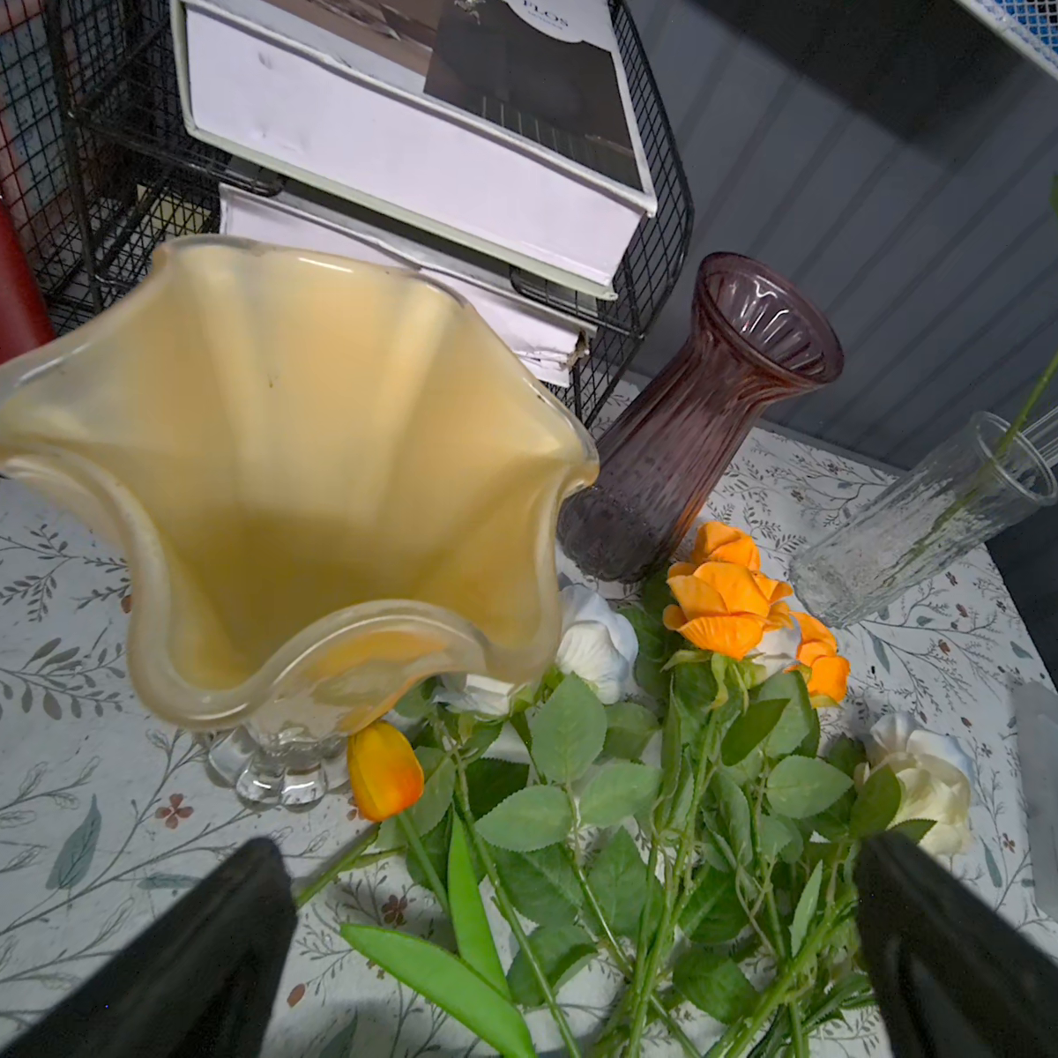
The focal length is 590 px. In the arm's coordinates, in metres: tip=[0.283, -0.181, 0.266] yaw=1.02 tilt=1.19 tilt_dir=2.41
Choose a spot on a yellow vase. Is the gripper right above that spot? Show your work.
Yellow vase: at (289, 424)
Where the gripper would land: (348, 980)
Gap right in the picture: about -0.076 m
Gap up in the picture: about 0.137 m
Picture right, in the arm's axes = (cos(yaw), sin(yaw)) = (cos(1.02), sin(1.02)) = (0.523, 0.852)
Picture up, in the arm's axes = (-sin(yaw), cos(yaw)) = (-0.852, 0.523)
Move = gap right * picture right + gap up * picture up = -0.076 * (0.523, 0.852) + 0.137 * (-0.852, 0.523) = (-0.156, 0.007) m
New position = tip + move = (0.283, -0.181) + (-0.156, 0.007) = (0.127, -0.174) m
Length of the move = sqrt((-0.156)^2 + 0.007^2) = 0.156 m
Lined up (within 0.02 m)? 0.156 >= 0.02, so no
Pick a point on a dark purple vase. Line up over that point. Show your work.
Dark purple vase: at (759, 354)
Where the gripper would land: (348, 980)
Gap right in the picture: about 0.120 m
Gap up in the picture: about 0.233 m
Picture right, in the arm's axes = (cos(yaw), sin(yaw)) = (cos(1.02), sin(1.02)) = (0.523, 0.852)
Picture up, in the arm's axes = (-sin(yaw), cos(yaw)) = (-0.852, 0.523)
Move = gap right * picture right + gap up * picture up = 0.120 * (0.523, 0.852) + 0.233 * (-0.852, 0.523) = (-0.136, 0.224) m
New position = tip + move = (0.283, -0.181) + (-0.136, 0.224) = (0.147, 0.043) m
Length of the move = sqrt((-0.136)^2 + 0.224^2) = 0.262 m
Lined up to begin with (within 0.02 m)? 0.262 >= 0.02, so no
